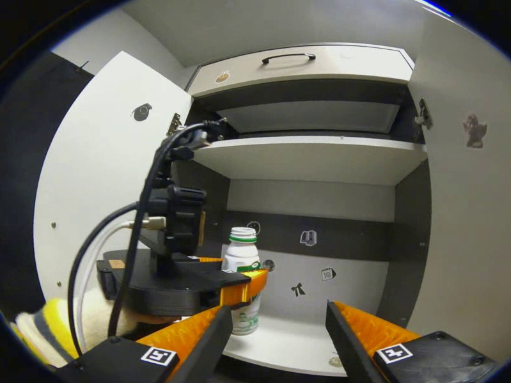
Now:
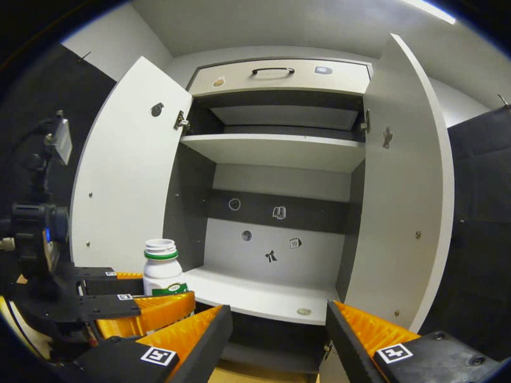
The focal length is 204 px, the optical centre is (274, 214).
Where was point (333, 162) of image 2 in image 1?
[375, 171]
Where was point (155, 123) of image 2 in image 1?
[140, 128]
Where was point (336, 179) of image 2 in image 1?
[377, 194]
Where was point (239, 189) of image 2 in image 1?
[259, 210]
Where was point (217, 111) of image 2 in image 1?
[226, 115]
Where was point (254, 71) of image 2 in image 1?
[265, 60]
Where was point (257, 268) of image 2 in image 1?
[281, 304]
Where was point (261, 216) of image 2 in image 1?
[286, 242]
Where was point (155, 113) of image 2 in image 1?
[139, 116]
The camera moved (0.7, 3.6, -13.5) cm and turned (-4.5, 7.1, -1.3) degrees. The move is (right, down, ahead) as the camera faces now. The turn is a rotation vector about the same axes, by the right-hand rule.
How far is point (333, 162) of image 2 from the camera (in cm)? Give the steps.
In image 1: (375, 171)
Lens distortion: too large to triangulate
Depth by eye ~ 56.4 cm
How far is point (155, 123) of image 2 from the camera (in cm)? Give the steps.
In image 1: (140, 128)
Lens distortion: too large to triangulate
Depth by eye ~ 36.8 cm
